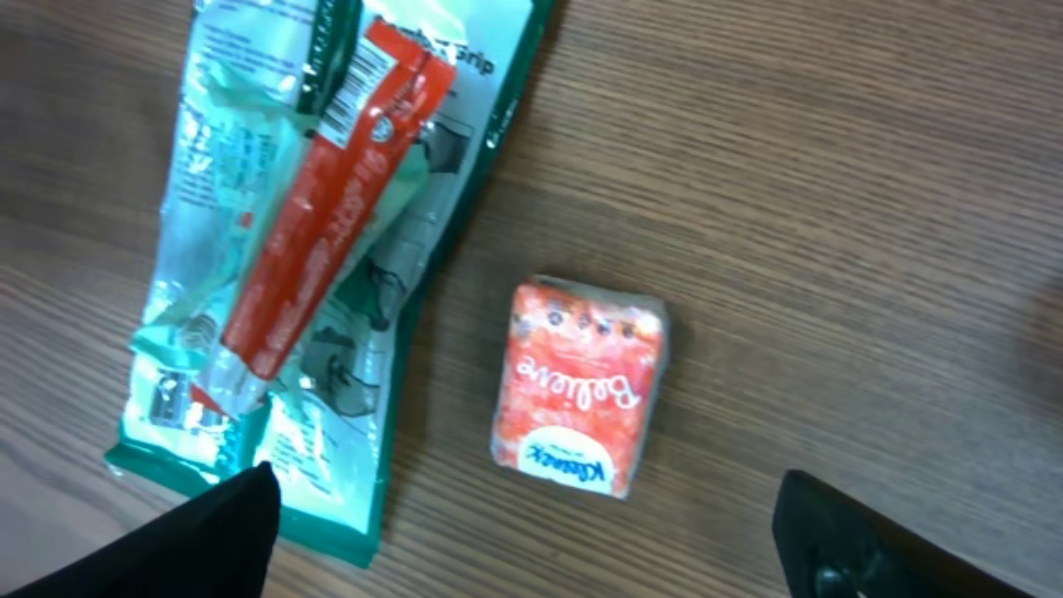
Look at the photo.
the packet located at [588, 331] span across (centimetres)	5.6
